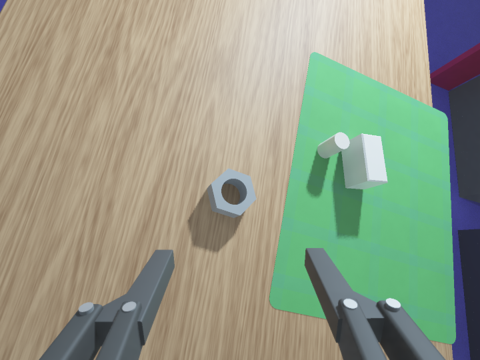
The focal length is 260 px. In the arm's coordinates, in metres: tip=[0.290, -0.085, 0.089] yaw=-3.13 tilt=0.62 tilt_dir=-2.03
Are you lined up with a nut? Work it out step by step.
Nut: at (242, 187)
Where the gripper would land, going straight down: (202, 254)
Offset right in the picture ≈ 0.035 m
Offset up in the picture ≈ 0.061 m
Picture right, in the arm's axes = (cos(yaw), sin(yaw)) = (cos(-3.13), sin(-3.13)) = (-1.000, -0.012)
Picture up, in the arm's axes = (-sin(yaw), cos(yaw)) = (0.012, -1.000)
Move = offset right × picture right + offset up × picture up = 0.035 × (-1.000, -0.012) + 0.061 × (0.012, -1.000) = (-0.034, -0.061) m
Target = tip + move = (0.290, -0.085) + (-0.034, -0.061) = (0.256, -0.146) m
Length of the move = √((-0.034)² + (-0.061)²) = 0.070 m
Lined up (within 0.02 m)? 0.070 ≥ 0.02, so no
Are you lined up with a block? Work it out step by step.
Block: at (363, 163)
Where the gripper would land, going straight down: (202, 254)
Offset right in the picture ≈ 0.163 m
Offset up in the picture ≈ 0.089 m
Picture right, in the arm's axes = (cos(yaw), sin(yaw)) = (cos(-3.13), sin(-3.13)) = (-1.000, -0.012)
Picture up, in the arm's axes = (-sin(yaw), cos(yaw)) = (0.012, -1.000)
Move = offset right × picture right + offset up × picture up = 0.163 × (-1.000, -0.012) + 0.089 × (0.012, -1.000) = (-0.162, -0.091) m
Target = tip + move = (0.290, -0.085) + (-0.162, -0.091) = (0.128, -0.176) m
Length of the move = √((-0.162)² + (-0.091)²) = 0.186 m
Lined up (within 0.02 m)? 0.186 ≥ 0.02, so no
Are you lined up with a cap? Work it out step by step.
Cap: at (333, 145)
Where the gripper would land, going straight down: (202, 254)
Offset right in the picture ≈ 0.132 m
Offset up in the picture ≈ 0.108 m
Picture right, in the arm's axes = (cos(yaw), sin(yaw)) = (cos(-3.13), sin(-3.13)) = (-1.000, -0.012)
Picture up, in the arm's axes = (-sin(yaw), cos(yaw)) = (0.012, -1.000)
Move = offset right × picture right + offset up × picture up = 0.132 × (-1.000, -0.012) + 0.108 × (0.012, -1.000) = (-0.131, -0.110) m
Target = tip + move = (0.290, -0.085) + (-0.131, -0.110) = (0.159, -0.195) m
Length of the move = √((-0.131)² + (-0.110)²) = 0.171 m
Lined up (within 0.02 m)? 0.171 ≥ 0.02, so no
